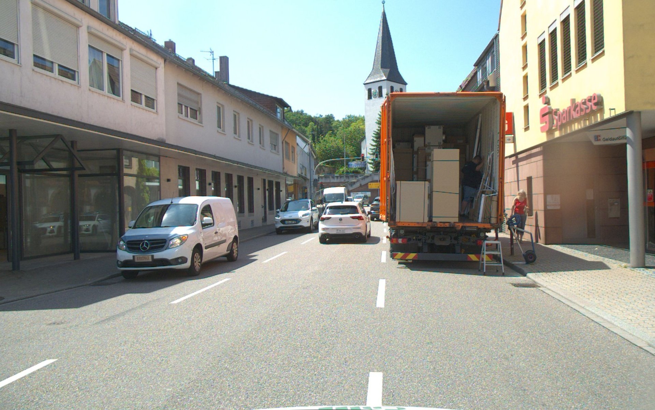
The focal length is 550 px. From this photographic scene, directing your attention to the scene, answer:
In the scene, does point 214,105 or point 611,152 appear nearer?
point 611,152

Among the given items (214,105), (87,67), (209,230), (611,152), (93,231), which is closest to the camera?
(209,230)

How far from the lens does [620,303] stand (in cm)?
825

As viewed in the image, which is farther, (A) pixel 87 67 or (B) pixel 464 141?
(B) pixel 464 141

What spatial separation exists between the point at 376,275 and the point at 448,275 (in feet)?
5.23

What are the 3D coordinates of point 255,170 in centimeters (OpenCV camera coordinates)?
(-413, -157, 2924)

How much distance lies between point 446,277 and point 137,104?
12.7m

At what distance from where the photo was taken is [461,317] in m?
7.47

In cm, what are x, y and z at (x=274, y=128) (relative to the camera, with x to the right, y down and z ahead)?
(-403, -485, 3829)

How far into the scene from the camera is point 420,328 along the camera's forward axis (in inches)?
268

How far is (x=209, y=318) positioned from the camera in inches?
289

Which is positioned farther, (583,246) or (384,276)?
(583,246)

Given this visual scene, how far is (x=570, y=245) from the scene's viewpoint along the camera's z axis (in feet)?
53.0

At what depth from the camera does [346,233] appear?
63.1 feet

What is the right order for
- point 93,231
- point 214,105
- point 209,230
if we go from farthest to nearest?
point 214,105 → point 93,231 → point 209,230

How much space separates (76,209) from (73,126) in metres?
5.61

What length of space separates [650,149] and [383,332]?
35.8ft

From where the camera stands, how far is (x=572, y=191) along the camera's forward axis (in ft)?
56.5

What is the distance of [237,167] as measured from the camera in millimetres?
27155

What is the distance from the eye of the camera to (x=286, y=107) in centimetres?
4416

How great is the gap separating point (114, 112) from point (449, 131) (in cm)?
1131

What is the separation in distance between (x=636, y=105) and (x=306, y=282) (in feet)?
24.7

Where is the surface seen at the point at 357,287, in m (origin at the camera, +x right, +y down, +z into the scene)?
(0.43, 1.46, 9.85)
